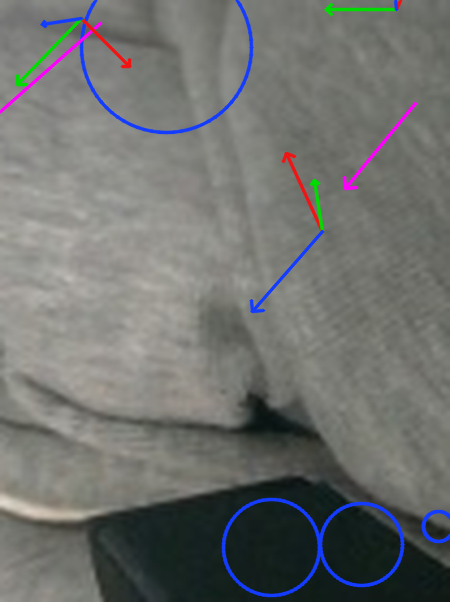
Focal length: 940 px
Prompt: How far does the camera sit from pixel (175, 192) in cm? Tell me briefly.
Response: 9.7 cm, roughly.

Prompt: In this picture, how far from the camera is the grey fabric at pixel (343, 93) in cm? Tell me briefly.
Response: Roughly 9.0 cm.

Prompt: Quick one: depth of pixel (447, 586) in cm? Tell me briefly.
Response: I'd say 8.1 cm.

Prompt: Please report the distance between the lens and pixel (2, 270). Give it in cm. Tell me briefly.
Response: About 10.6 cm.

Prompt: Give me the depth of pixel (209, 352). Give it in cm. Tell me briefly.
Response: It's roughly 9.7 cm from the lens.

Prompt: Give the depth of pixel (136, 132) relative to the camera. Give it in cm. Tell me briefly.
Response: Somewhere near 10.1 cm.

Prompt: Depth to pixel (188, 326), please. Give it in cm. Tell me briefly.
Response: Somewhere near 9.7 cm.

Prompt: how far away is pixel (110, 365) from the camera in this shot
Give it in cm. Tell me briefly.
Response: Pixel (110, 365) sits about 10.6 cm away.

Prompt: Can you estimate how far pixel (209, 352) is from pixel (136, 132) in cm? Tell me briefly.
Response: roughly 2.5 cm

